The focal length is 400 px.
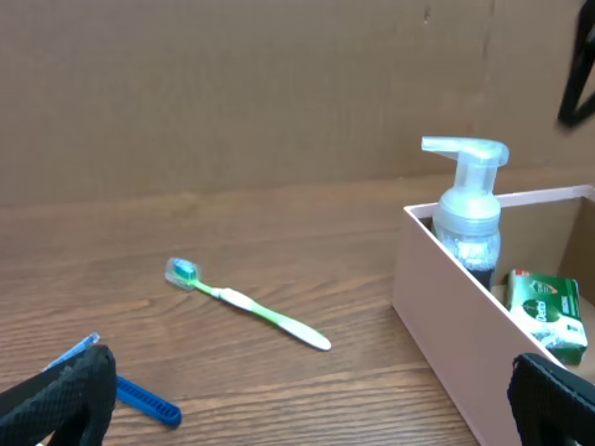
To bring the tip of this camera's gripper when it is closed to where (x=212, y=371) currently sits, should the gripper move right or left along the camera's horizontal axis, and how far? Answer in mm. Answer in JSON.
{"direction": "left", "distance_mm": 69}

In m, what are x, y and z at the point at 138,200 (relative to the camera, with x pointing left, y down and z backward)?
(0.231, -0.033, -0.595)

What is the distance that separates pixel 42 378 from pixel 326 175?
22.32 inches

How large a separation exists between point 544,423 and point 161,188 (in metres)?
0.586

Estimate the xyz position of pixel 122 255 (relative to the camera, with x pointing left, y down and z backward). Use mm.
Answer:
(198, 37, -464)

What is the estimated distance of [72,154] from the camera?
0.560 meters

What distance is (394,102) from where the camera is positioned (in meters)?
0.587

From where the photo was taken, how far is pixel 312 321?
14.11 inches

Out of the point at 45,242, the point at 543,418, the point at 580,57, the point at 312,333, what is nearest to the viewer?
the point at 543,418

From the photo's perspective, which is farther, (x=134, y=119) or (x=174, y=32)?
(x=134, y=119)

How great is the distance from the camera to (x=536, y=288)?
34.2cm

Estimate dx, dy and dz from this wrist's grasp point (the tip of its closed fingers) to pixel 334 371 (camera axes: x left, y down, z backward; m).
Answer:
(-0.025, 0.080, -0.214)

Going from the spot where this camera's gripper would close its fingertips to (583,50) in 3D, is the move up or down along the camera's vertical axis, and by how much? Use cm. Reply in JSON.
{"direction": "up", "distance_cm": 15.0}

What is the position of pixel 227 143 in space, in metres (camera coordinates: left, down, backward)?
(0.100, -0.114, -0.582)

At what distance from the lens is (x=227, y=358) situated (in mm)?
324

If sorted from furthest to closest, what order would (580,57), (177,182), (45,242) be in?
(177,182)
(45,242)
(580,57)

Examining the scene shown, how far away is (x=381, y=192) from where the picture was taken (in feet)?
1.956

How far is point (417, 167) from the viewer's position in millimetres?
642

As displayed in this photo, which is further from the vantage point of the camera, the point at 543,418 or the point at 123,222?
the point at 123,222

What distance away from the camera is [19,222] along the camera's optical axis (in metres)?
0.542

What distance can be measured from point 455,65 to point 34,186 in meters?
0.623

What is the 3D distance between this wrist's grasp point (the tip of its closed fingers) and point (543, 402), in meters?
0.050

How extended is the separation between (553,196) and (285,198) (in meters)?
0.340

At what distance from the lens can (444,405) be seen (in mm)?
279

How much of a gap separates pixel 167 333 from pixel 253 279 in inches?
3.95

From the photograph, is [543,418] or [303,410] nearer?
[543,418]

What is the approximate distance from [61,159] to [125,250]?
0.639ft
